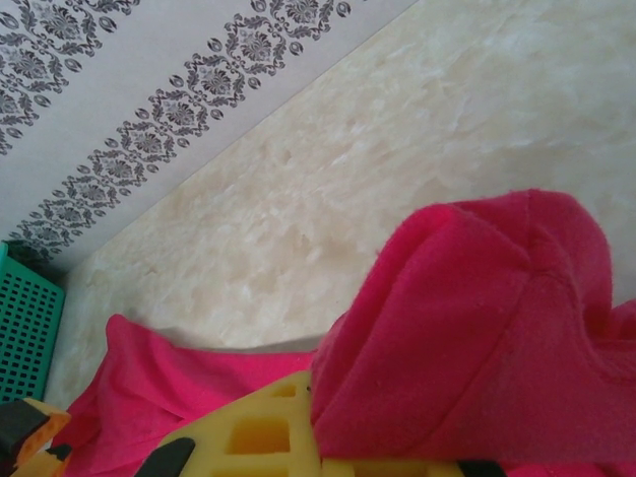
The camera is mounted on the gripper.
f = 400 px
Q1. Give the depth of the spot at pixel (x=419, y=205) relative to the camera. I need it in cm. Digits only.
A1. 29.5

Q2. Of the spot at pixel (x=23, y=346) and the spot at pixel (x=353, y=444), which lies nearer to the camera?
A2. spot at pixel (x=353, y=444)

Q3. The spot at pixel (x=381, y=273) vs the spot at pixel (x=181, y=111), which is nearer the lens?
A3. spot at pixel (x=381, y=273)

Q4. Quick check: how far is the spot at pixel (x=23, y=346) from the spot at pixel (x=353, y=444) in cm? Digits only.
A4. 62.6

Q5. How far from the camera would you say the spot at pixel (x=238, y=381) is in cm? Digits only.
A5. 32.0

